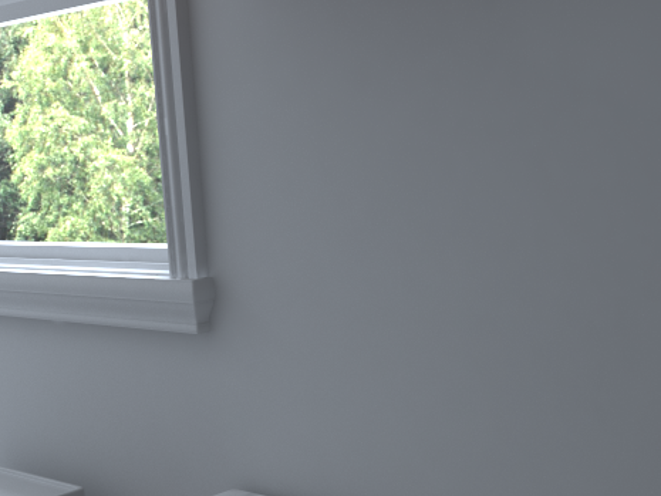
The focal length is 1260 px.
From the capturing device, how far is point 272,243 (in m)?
2.05

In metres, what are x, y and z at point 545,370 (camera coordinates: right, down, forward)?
(0.29, 0.17, 1.73)

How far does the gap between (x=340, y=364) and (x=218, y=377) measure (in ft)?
0.95

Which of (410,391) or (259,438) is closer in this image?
(410,391)

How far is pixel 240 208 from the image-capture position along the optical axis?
6.86ft

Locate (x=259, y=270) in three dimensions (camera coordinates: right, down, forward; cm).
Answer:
(-12, 4, 208)

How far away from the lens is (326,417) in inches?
79.4

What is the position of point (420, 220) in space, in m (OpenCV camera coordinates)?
(0.13, -0.04, 1.85)

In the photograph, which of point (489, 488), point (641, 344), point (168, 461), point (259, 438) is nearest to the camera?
point (641, 344)

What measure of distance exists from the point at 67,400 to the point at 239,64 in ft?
2.74

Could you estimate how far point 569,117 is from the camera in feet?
5.47

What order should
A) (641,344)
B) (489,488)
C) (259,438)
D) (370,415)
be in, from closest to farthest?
1. (641,344)
2. (489,488)
3. (370,415)
4. (259,438)

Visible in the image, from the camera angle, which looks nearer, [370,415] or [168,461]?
[370,415]

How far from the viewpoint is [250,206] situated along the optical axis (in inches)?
81.7

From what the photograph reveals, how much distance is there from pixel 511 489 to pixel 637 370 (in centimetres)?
27

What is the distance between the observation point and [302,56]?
196 centimetres

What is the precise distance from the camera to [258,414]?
6.97 ft

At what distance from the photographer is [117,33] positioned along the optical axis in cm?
1406

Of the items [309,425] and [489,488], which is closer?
[489,488]

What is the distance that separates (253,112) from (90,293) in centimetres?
52

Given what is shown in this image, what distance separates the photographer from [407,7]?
182 centimetres

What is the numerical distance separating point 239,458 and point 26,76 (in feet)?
41.2

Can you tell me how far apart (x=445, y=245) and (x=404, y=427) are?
0.29 metres
